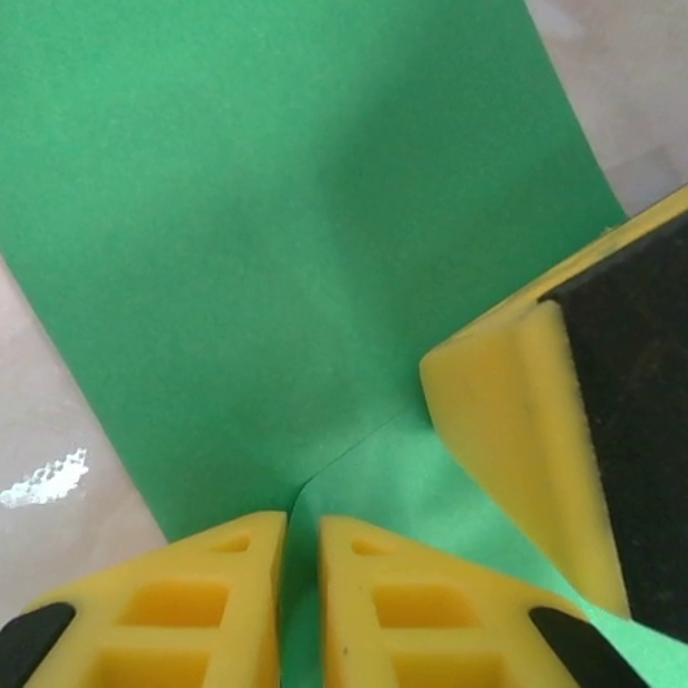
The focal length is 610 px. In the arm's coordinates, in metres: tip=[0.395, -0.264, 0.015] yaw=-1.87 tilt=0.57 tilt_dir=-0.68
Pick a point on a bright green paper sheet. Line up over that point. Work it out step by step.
Bright green paper sheet: at (252, 170)
Spot straight below the gripper: (301, 544)
Gap right in the picture ≈ -0.009 m
Gap up in the picture ≈ 0.058 m
Picture right, in the arm's axes = (cos(yaw), sin(yaw)) = (cos(-1.87), sin(-1.87)) = (-0.295, -0.956)
Picture up, in the arm's axes = (-sin(yaw), cos(yaw)) = (0.956, -0.295)
Move = gap right · picture right + gap up · picture up = -0.009 · (-0.295, -0.956) + 0.058 · (0.956, -0.295) = (0.058, -0.009) m
Goal = tip + move = (0.395, -0.264) + (0.058, -0.009) = (0.453, -0.273) m
Distance to move = √(0.058² + (-0.009)²) = 0.059 m
Lined up already (within 0.02 m)? 0.059 ≥ 0.02, so no
